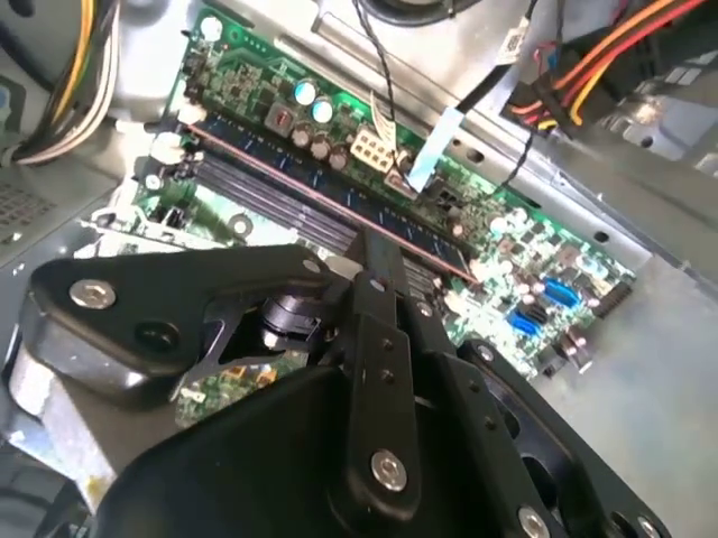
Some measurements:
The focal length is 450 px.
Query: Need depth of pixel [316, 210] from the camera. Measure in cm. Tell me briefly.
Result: Estimated at 20.7 cm.
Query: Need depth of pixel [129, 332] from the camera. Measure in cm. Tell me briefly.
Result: Estimated at 6.7 cm.
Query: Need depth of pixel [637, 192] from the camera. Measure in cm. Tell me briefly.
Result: Estimated at 13.2 cm.
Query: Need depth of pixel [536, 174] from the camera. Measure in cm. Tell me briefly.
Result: Estimated at 21.5 cm.
